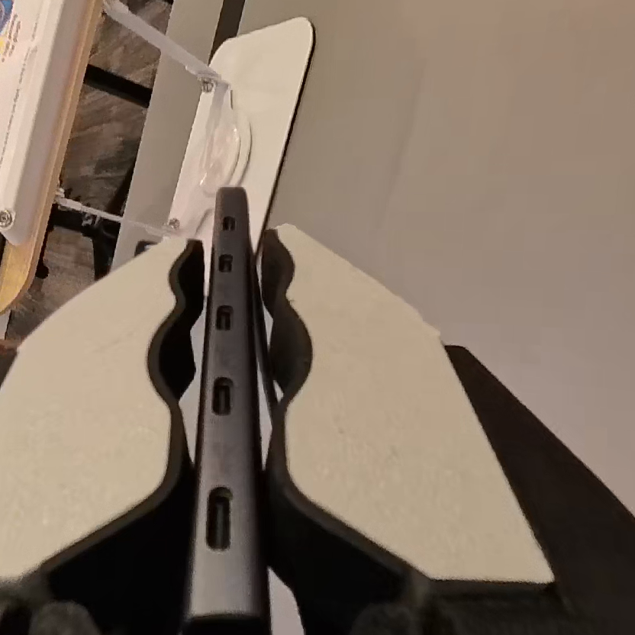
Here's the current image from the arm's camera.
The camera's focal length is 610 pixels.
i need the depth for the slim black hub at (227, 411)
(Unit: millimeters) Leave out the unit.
86

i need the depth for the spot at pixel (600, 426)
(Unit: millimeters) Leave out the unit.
259

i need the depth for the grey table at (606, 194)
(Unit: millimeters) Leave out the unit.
272

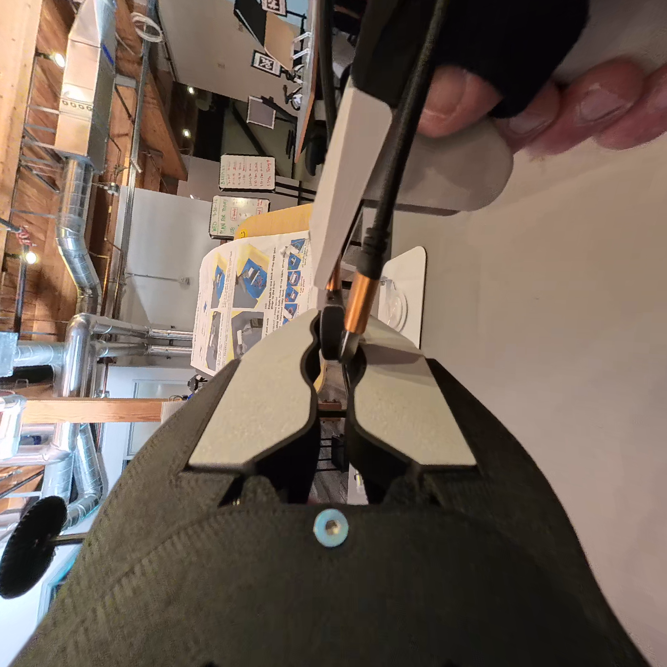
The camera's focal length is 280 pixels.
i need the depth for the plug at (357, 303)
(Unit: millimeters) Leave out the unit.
90

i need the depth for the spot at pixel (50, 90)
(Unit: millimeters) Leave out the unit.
3256

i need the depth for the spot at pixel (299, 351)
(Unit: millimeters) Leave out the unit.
97

